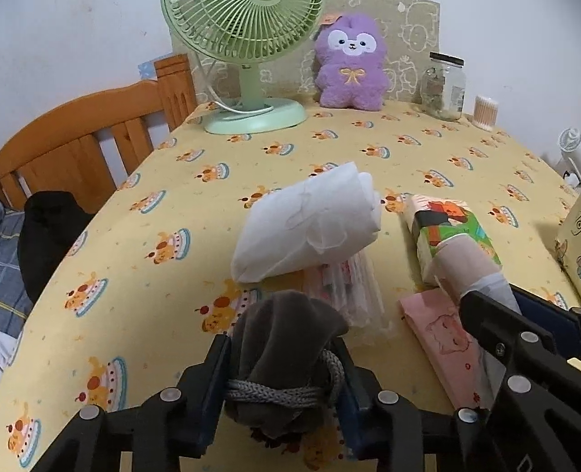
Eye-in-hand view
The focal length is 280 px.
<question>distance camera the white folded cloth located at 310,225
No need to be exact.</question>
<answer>13 centimetres</answer>
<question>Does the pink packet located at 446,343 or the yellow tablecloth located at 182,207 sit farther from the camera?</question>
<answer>the yellow tablecloth</answer>
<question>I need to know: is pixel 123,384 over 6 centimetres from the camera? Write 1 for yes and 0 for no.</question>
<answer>1</answer>
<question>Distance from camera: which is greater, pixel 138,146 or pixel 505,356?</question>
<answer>pixel 138,146</answer>
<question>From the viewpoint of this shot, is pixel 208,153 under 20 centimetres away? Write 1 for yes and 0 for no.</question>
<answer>0</answer>
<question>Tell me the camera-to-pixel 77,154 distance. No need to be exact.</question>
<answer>58 centimetres</answer>
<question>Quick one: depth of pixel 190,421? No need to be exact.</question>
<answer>6 centimetres</answer>
